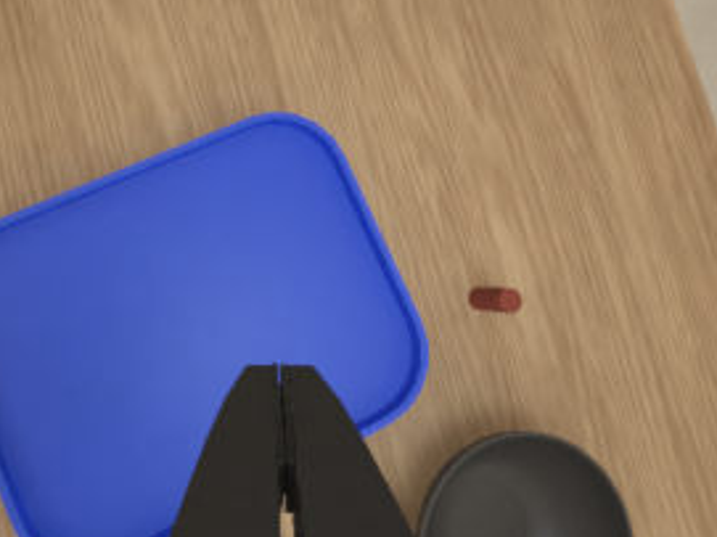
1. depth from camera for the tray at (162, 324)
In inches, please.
roughly 16.1 in
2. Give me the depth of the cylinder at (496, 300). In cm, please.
roughly 46.2 cm
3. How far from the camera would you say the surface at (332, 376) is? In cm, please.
roughly 45.4 cm
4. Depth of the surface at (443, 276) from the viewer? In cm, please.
roughly 49.1 cm
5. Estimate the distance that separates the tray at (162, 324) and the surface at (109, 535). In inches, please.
roughly 5.6 in
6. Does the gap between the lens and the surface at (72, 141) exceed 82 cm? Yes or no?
no
